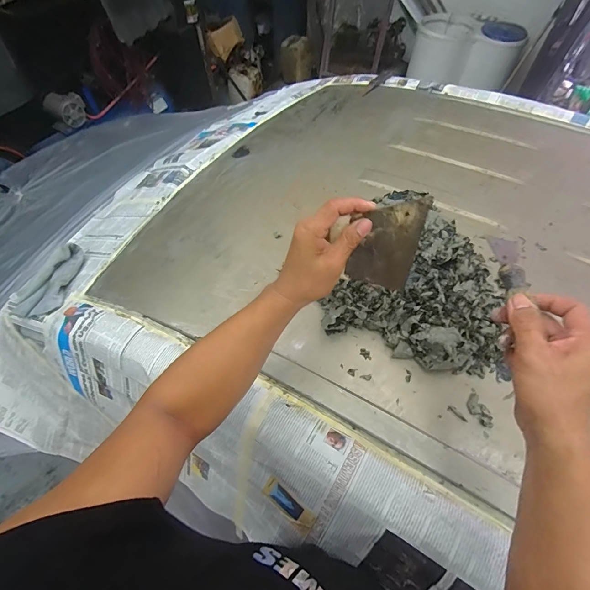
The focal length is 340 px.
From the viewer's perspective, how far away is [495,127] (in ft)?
2.79

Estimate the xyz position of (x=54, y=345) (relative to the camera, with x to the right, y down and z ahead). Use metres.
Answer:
(-0.494, 0.104, 0.696)

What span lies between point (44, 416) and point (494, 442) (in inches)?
39.07

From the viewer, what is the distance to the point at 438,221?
0.57 metres

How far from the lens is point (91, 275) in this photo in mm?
754

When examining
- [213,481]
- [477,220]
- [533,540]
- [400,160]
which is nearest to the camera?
[533,540]

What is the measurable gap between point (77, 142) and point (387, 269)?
213.6 centimetres

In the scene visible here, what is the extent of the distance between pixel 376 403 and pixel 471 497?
0.525 ft

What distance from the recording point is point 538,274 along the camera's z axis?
58.6 cm

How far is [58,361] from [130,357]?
0.789ft

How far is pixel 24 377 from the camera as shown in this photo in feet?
2.75

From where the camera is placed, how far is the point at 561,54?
1.79 metres

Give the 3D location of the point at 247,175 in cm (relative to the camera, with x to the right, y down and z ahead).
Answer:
(-11.7, -29.5, 83.4)

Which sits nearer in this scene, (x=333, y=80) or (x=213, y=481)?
(x=213, y=481)

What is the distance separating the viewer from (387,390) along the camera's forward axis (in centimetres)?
49.6

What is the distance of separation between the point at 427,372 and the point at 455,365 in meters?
0.04

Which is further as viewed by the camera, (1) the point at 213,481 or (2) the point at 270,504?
(1) the point at 213,481

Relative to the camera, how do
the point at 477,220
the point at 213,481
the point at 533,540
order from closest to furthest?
the point at 533,540, the point at 213,481, the point at 477,220

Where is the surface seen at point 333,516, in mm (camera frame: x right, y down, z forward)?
(51, 293, 448)

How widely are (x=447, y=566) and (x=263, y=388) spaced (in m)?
0.31

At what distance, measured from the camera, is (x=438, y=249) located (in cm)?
53.7

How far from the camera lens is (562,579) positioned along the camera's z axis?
246 mm

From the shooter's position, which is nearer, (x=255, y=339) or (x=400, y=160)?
(x=255, y=339)
